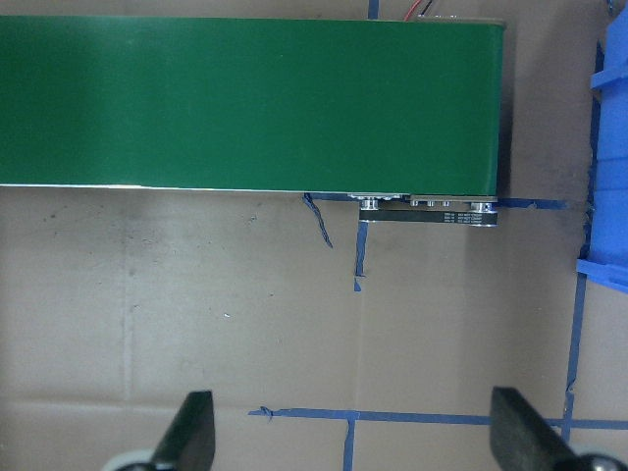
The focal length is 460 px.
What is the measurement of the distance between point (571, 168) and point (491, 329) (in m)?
0.19

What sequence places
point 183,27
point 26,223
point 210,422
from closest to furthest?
point 210,422 < point 183,27 < point 26,223

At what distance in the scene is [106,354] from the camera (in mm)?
496

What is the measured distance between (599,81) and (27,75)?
1.768 feet

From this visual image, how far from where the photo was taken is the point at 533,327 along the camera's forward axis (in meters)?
0.49

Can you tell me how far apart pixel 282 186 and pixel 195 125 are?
9.4 cm

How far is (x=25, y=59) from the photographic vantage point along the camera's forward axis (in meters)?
0.40

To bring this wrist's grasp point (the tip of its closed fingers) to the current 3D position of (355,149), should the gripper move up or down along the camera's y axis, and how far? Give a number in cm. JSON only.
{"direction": "up", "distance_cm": 13.4}

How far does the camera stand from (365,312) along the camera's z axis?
49.1 centimetres

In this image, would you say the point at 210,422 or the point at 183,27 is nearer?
the point at 210,422

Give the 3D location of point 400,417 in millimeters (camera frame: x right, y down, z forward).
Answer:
(93, 199, 499)

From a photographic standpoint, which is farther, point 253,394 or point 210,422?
point 253,394

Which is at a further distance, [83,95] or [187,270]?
[187,270]

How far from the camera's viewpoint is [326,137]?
0.41 metres

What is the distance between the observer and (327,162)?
407mm

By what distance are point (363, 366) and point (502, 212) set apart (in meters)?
0.22

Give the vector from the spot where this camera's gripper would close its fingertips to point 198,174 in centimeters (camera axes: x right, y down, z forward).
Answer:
(-11.7, -11.3, 24.8)

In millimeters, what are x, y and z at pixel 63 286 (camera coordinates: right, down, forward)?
(-272, 54, 490)

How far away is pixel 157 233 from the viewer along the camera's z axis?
48.5 cm

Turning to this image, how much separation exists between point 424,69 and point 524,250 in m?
0.22

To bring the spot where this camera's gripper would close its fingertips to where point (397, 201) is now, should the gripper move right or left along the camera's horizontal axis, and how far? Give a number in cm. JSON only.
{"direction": "right", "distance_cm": 6.4}

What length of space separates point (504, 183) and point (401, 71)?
0.17 meters

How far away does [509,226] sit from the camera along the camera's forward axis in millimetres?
482

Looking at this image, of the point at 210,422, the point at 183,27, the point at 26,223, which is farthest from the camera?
the point at 26,223

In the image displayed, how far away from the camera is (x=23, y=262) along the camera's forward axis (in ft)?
1.60

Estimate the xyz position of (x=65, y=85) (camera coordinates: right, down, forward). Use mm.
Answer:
(-223, -133, 404)

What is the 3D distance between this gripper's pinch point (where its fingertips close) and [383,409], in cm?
37.0
